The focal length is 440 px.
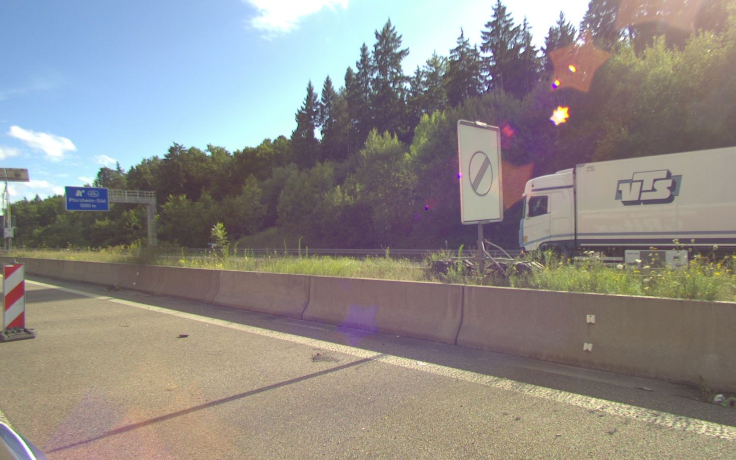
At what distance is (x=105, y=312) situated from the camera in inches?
397

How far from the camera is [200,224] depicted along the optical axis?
190 ft

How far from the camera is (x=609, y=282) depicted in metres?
5.47

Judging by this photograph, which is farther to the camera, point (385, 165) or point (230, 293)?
point (385, 165)

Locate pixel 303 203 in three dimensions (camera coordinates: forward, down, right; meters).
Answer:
(47.68, -2.79, -6.80)

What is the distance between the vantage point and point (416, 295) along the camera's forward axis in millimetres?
6985

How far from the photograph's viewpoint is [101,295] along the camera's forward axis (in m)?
13.6

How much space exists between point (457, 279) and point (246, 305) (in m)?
5.21

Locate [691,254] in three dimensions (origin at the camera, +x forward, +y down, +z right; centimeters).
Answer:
(495, 28, 371)

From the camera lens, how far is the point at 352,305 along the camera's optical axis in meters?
7.92

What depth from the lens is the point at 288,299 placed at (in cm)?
922

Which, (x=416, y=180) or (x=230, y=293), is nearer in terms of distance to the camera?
(x=230, y=293)

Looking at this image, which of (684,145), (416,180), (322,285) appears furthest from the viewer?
(416,180)

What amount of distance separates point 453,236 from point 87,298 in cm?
2416

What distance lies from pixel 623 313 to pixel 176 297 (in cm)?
1112

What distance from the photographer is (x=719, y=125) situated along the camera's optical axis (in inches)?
771

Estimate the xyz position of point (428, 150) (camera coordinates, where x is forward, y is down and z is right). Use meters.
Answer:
(32.13, -5.57, 4.36)

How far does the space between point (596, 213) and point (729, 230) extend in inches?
150

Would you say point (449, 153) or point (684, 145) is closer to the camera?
point (684, 145)

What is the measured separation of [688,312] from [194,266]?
38.2 feet

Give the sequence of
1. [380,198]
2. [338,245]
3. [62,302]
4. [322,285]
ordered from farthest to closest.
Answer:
[338,245] → [380,198] → [62,302] → [322,285]

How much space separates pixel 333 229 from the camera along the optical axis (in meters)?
39.4

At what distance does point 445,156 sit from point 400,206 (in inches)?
370
